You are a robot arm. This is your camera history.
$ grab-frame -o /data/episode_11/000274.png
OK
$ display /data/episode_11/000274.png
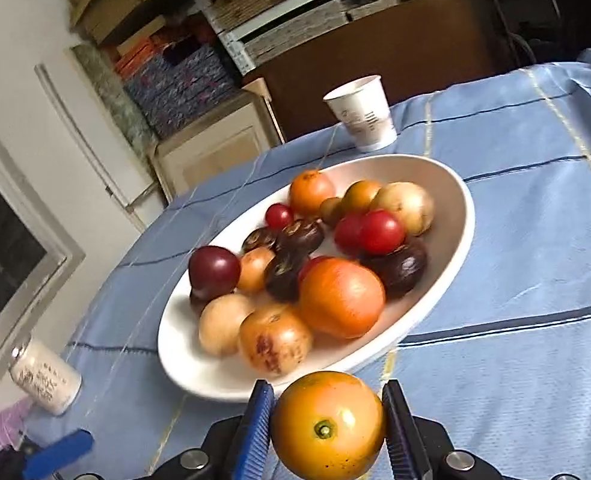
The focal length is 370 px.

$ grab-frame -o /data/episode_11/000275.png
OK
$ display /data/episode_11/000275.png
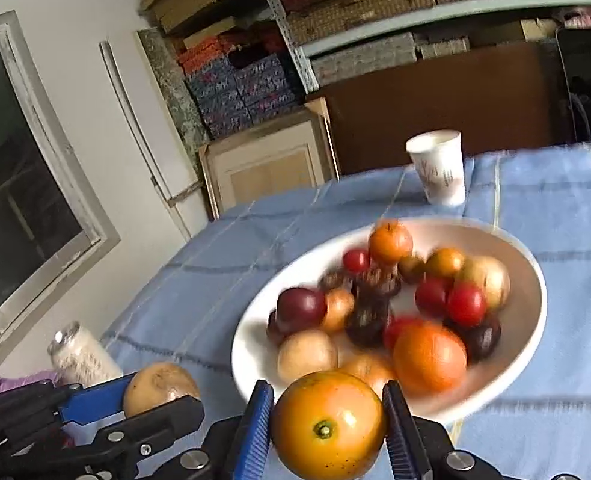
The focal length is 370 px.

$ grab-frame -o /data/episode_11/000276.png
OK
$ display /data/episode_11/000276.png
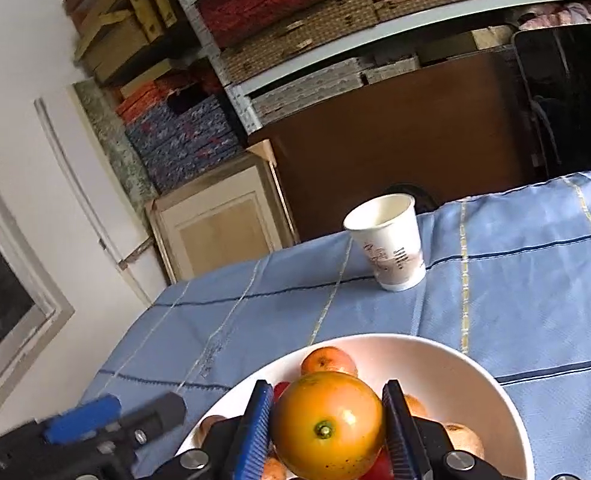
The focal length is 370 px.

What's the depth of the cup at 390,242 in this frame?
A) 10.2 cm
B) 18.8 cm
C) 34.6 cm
C
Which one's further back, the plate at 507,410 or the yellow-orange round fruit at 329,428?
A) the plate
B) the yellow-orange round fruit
A
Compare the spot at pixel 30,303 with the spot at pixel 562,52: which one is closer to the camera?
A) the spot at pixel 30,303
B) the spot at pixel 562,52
B
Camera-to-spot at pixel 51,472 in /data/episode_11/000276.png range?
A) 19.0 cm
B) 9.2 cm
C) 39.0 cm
B
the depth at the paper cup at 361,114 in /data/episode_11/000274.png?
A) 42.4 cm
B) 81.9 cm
A
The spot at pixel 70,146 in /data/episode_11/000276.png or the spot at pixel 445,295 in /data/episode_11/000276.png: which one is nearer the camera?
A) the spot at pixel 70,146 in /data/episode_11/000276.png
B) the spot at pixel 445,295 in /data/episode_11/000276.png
B
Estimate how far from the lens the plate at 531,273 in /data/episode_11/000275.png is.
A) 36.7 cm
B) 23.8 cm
B
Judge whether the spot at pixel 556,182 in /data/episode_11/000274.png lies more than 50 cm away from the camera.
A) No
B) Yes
A
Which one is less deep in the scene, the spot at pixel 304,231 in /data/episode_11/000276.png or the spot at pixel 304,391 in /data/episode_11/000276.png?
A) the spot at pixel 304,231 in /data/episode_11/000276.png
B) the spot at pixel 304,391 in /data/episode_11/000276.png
B
